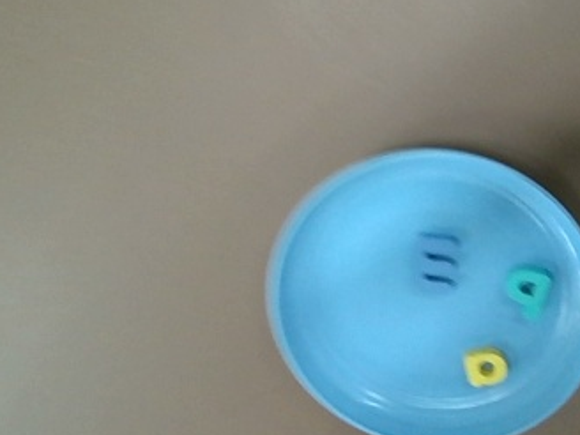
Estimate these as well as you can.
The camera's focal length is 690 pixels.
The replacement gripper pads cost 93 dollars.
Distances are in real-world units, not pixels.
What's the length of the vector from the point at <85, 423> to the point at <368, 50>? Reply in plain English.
Somewhere around 33.9 cm.

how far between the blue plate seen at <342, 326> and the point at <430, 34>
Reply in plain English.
I get 18.6 cm.

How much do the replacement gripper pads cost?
93 dollars

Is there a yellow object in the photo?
Yes, there is a small yellow object in view.

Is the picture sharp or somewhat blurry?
The picture is somewhat blurry, with soft edges and little fine detail.

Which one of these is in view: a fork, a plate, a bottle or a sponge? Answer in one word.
Plate

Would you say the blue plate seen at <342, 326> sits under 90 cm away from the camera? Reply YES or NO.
YES

